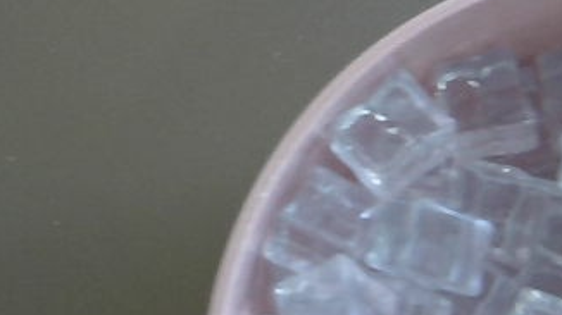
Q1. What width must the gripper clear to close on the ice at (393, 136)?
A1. I'd estimate 0.027 metres.

